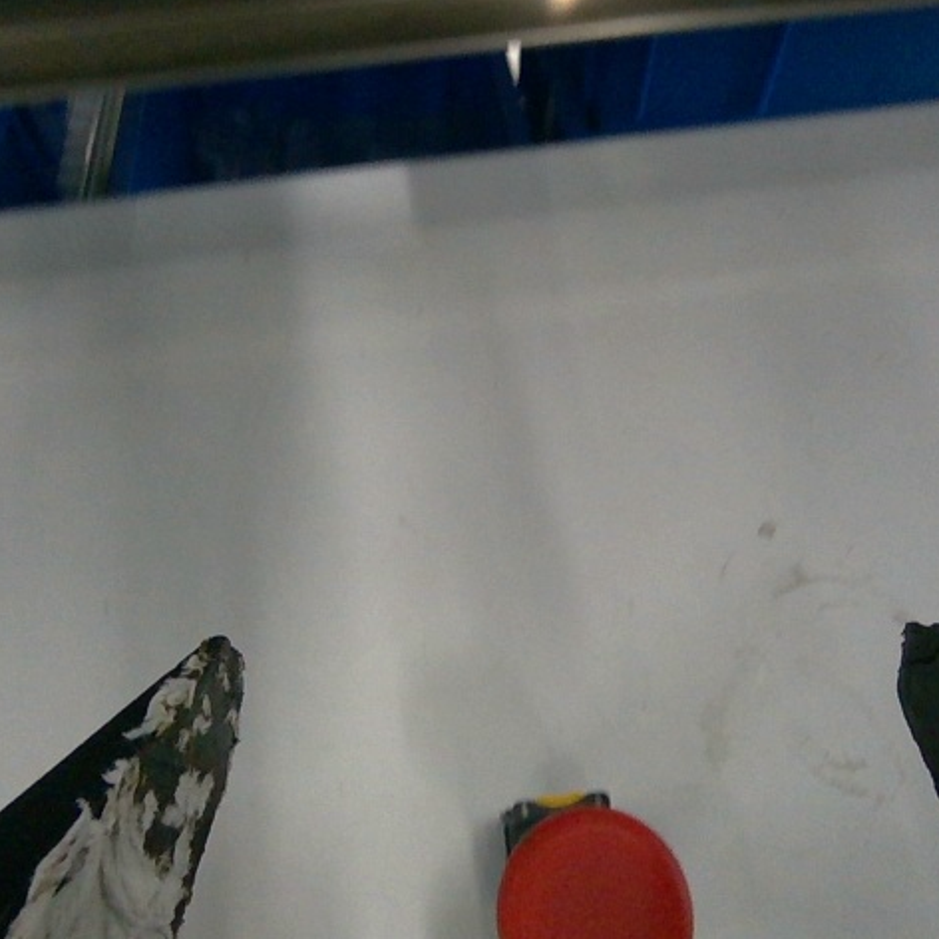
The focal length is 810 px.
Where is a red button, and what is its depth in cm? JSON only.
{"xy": [593, 882], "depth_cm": 15.1}
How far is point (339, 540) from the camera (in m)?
0.255
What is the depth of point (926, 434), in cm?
27.2
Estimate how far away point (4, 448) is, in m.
0.268
